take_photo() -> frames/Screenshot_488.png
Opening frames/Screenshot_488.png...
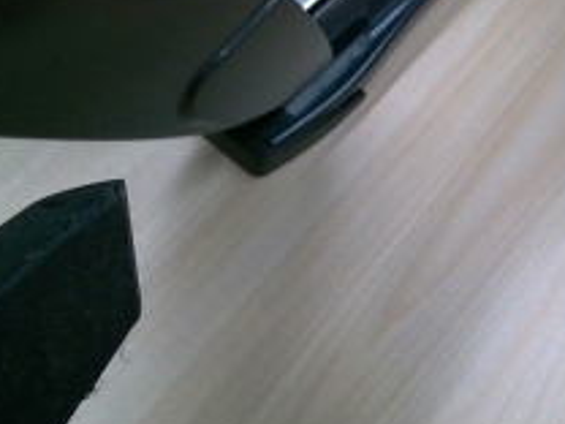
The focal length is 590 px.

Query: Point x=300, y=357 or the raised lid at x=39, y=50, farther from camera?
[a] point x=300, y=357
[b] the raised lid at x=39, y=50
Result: [a]
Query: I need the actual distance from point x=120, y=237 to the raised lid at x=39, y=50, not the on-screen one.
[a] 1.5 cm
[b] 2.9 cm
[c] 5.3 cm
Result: [b]
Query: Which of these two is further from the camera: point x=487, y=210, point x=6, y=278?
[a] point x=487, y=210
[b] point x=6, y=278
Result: [a]
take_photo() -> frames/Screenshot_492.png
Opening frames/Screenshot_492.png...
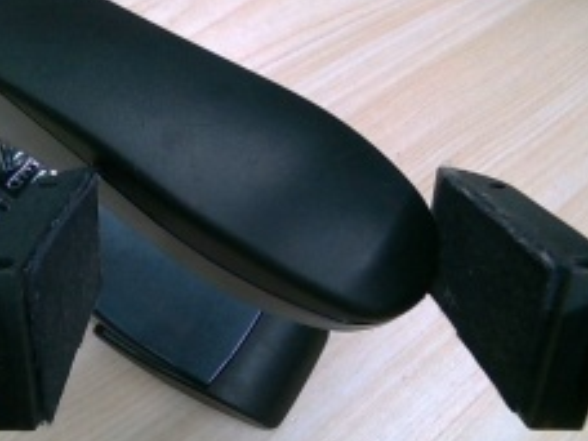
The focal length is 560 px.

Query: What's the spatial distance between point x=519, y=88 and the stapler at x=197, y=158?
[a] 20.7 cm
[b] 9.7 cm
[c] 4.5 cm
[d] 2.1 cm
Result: [a]
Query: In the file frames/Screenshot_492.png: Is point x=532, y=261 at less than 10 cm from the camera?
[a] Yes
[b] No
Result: [a]
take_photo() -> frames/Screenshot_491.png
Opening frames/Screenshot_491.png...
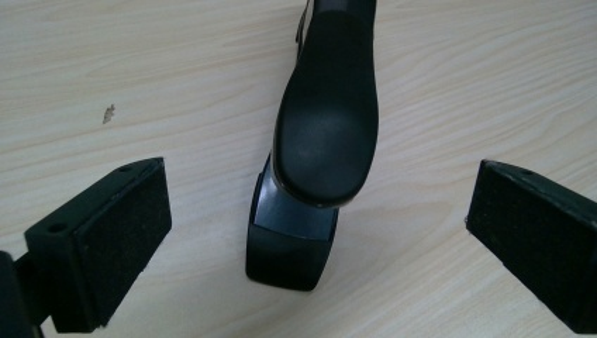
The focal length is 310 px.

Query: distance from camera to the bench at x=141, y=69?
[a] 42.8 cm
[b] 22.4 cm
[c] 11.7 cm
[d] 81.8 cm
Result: [b]
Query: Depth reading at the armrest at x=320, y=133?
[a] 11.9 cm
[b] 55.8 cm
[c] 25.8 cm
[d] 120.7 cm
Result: [a]
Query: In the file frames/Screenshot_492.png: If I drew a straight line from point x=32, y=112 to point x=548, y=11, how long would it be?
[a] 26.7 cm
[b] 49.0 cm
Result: [a]
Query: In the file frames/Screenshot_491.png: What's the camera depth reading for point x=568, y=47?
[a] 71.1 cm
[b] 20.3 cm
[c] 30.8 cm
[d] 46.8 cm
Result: [c]
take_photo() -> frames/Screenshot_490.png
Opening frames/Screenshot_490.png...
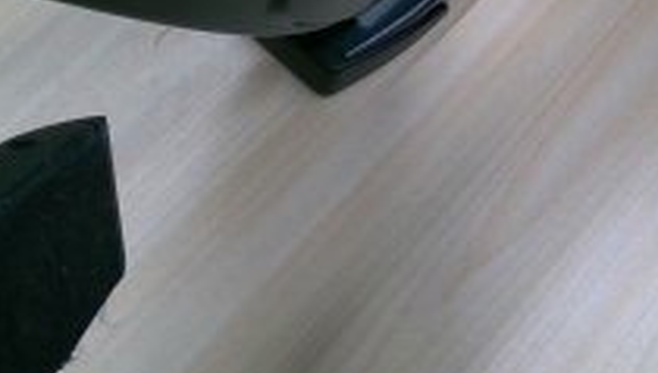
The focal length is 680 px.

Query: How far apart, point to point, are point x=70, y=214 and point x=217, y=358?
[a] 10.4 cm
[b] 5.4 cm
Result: [a]
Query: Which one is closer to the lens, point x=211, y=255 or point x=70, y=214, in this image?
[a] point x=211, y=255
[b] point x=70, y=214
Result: [b]
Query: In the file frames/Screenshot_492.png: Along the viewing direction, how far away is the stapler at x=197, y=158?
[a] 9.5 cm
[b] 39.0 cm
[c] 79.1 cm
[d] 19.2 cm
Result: [a]
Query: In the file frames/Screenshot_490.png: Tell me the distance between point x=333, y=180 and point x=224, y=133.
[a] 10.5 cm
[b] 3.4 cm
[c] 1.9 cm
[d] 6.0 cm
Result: [b]
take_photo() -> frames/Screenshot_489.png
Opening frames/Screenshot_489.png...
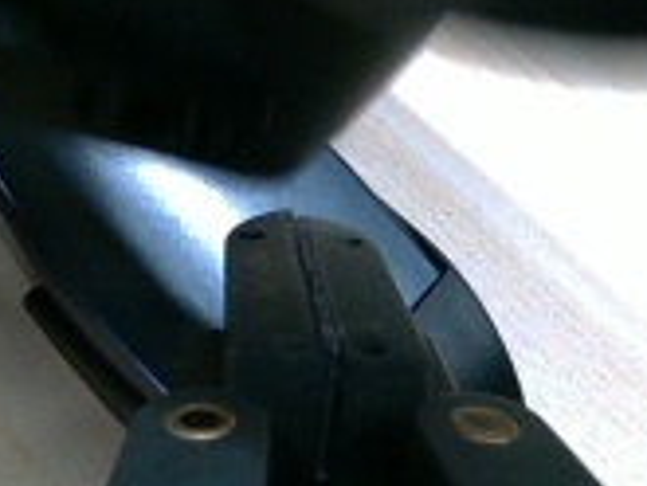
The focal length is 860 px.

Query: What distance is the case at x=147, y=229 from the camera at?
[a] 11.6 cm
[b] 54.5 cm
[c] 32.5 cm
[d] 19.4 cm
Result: [a]
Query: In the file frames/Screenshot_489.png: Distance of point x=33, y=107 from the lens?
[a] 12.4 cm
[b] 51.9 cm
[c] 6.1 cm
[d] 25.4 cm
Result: [c]
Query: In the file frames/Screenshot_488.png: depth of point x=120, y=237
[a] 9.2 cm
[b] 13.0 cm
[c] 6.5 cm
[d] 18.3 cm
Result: [a]
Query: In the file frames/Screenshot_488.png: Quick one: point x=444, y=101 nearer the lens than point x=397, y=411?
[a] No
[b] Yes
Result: [a]
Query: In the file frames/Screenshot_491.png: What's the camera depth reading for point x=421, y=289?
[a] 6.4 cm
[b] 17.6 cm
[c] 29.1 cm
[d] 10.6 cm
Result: [b]
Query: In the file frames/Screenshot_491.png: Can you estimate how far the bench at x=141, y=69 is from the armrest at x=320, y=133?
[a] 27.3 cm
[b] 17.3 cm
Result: [b]
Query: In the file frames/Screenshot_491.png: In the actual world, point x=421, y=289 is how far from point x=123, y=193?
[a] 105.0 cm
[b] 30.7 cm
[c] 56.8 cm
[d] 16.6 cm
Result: [d]
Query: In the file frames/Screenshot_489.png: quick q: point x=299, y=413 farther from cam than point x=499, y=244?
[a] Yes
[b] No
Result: [b]
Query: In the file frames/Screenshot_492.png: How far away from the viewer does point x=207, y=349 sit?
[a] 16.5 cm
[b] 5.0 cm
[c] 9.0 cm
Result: [a]
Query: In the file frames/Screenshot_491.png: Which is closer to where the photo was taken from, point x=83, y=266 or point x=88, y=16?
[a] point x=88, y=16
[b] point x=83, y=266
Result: [b]
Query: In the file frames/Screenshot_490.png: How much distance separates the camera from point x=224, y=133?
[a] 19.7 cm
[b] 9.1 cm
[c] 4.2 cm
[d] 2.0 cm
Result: [a]
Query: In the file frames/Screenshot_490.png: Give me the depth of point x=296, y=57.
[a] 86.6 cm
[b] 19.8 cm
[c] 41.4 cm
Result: [b]
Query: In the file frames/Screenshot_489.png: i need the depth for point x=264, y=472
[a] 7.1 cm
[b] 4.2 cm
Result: [a]
